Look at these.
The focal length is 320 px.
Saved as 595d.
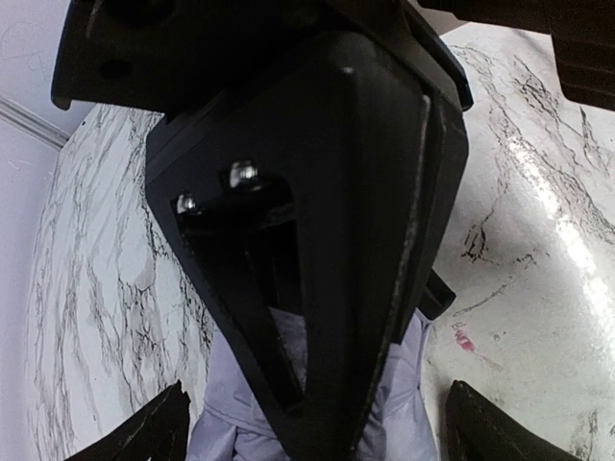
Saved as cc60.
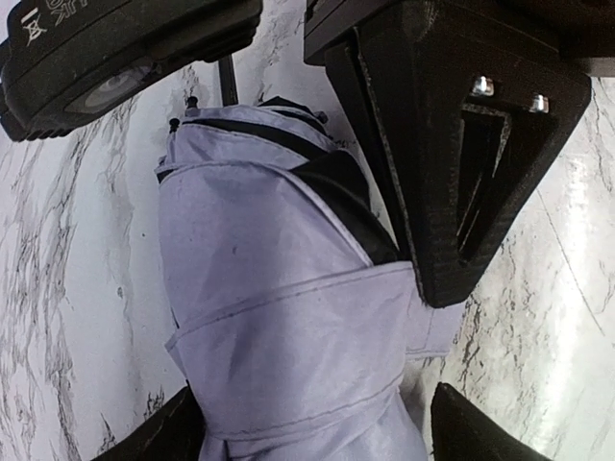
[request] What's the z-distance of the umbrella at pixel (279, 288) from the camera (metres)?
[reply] Approximately 0.071 meters
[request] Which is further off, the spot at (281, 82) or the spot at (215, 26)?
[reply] The spot at (281, 82)
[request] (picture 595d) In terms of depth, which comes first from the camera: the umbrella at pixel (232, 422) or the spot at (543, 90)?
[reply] The umbrella at pixel (232, 422)
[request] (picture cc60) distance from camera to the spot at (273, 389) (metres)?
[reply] Approximately 0.069 meters
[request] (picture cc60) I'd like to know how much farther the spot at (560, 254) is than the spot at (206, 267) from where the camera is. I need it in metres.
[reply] Approximately 0.022 meters
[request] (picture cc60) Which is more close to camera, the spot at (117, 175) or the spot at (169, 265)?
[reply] The spot at (169, 265)
